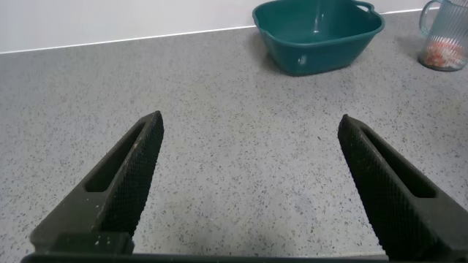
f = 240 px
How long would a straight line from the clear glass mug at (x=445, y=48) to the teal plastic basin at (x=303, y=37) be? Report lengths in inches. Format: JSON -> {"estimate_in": 10.1}
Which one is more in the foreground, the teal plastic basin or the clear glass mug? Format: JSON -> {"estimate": "clear glass mug"}
